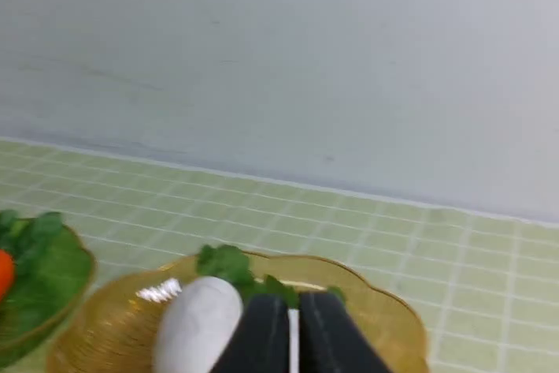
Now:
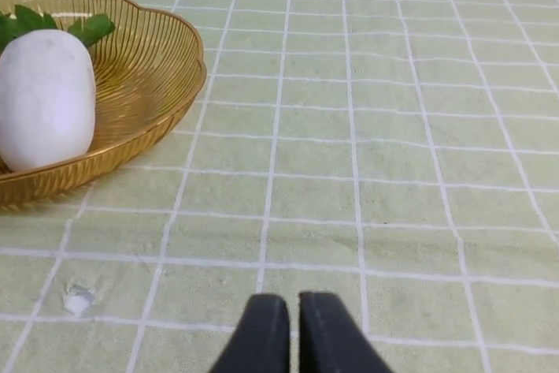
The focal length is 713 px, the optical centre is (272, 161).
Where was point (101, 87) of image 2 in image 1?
hidden
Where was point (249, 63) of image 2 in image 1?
[467, 352]
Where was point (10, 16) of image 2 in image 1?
[257, 279]
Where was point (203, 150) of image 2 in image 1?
out of view
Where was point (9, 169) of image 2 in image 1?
out of view
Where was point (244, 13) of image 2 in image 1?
[465, 290]
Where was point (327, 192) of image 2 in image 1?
out of view
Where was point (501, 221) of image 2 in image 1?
out of view
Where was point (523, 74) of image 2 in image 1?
out of view
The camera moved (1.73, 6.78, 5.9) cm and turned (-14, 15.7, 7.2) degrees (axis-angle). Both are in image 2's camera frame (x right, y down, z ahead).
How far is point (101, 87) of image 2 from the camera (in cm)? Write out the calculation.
Same point in image 1: hidden, so can't triangulate
Depth by eye ≈ 48.3 cm
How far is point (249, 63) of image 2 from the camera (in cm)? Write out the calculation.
Same point in image 1: (467, 352)
Lens distortion: small
Without the rotation = (467, 352) rotated by (14, -15.7, -7.2) degrees = (274, 157)
Disparity in y = 157 - 63 = 94 px
Pixels from centre = 157 - 161 = -4 px
Depth = (focal length * move down - pixels from centre * move ahead) / disparity = (713 * 6.78 - (-4) * 5.9) / 94 = (4834.14 - (-23.6)) / 94 = 4857.74 / 94 = 51.7 cm
